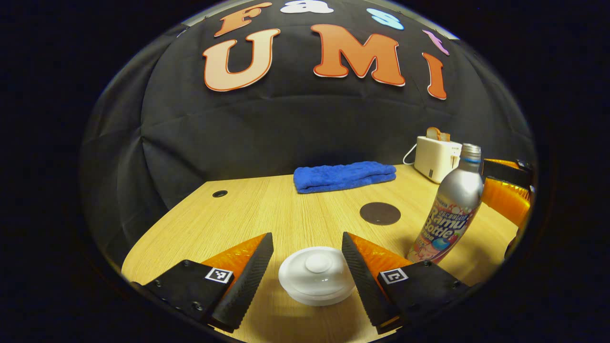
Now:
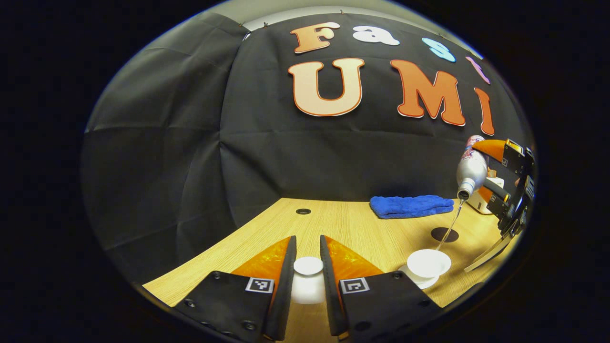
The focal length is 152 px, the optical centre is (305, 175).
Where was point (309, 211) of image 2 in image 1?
[225, 193]
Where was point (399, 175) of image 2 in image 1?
[323, 143]
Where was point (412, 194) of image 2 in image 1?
[345, 161]
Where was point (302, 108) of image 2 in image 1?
[211, 86]
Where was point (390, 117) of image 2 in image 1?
[305, 80]
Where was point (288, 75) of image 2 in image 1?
[202, 58]
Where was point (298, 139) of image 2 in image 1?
[207, 119]
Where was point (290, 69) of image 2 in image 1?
[205, 52]
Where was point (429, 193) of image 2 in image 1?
[366, 159]
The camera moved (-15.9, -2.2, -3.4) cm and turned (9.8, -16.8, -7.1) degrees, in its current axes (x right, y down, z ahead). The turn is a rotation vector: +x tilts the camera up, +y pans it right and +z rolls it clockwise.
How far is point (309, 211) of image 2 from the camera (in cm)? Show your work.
Match in image 1: (225, 193)
Lens distortion: too large to triangulate
Depth by eye ≈ 56.1 cm
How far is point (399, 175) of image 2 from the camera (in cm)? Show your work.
Match in image 1: (323, 143)
Lens distortion: too large to triangulate
Depth by eye ≈ 54.7 cm
